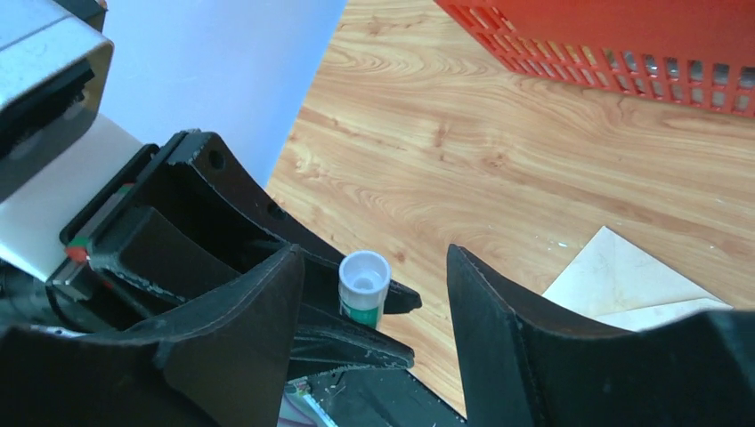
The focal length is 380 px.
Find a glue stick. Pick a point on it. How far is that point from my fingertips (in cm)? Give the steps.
Where the fingertips would meet: at (358, 257), depth ~ 14.9 cm
Glue stick: at (365, 267), depth ~ 14.7 cm
Forward = object depth - fingertip depth = 14.7 - 14.9 = -0.2 cm
Right of the fingertips ~ 0.3 cm
Down from the fingertips ~ 0.4 cm
Distance = sqrt(forward**2 + right**2 + down**2) = sqrt((-0.2)**2 + 0.3**2 + 0.4**2) = 0.5 cm
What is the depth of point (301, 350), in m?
0.160
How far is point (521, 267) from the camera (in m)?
0.410
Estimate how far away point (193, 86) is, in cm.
63.2
